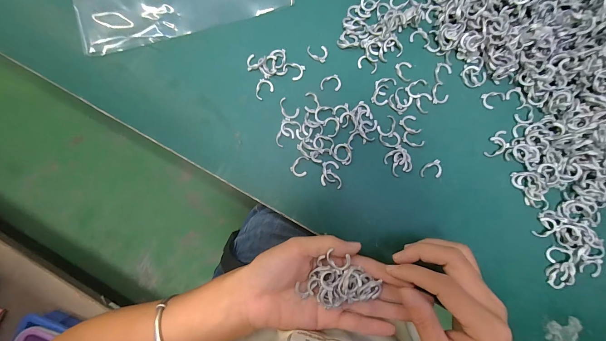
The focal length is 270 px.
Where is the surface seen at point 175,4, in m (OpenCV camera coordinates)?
(-0.132, -0.172, 0.280)

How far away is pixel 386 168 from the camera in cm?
27.2

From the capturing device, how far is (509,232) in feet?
0.901

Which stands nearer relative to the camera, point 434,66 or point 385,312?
point 385,312

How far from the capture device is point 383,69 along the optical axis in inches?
10.95

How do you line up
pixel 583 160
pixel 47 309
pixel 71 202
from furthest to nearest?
pixel 71 202 > pixel 47 309 > pixel 583 160

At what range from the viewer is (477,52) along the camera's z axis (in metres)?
0.274

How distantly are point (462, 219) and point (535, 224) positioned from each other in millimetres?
70

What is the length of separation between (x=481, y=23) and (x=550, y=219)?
202 mm

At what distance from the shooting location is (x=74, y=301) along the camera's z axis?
773 millimetres

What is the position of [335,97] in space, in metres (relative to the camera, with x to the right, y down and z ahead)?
(0.033, -0.075, 0.278)

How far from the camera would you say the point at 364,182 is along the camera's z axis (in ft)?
0.892

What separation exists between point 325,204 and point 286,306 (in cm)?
9.8

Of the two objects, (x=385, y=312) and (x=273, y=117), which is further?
(x=273, y=117)

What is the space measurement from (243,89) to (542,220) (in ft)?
1.066

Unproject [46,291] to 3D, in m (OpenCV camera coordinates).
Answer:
(-0.727, 0.343, 0.766)

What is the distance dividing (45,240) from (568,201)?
1.386m

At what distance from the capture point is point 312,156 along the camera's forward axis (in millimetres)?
269

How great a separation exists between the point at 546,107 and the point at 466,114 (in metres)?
0.077

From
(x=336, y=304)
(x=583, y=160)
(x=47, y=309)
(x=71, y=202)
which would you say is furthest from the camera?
(x=71, y=202)

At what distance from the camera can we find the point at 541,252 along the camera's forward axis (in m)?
0.267

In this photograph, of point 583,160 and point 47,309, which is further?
point 47,309

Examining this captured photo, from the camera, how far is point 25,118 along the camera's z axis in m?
1.016
